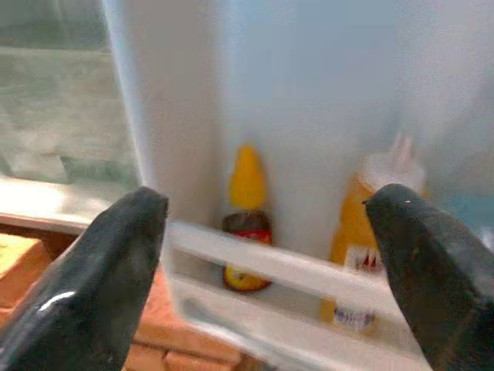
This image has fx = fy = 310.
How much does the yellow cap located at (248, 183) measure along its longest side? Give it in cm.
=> roughly 5.4 cm
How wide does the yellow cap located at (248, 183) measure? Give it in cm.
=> roughly 2.8 cm
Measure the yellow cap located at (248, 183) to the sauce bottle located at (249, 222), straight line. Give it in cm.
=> roughly 3.7 cm
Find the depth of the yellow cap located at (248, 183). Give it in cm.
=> roughly 25.9 cm
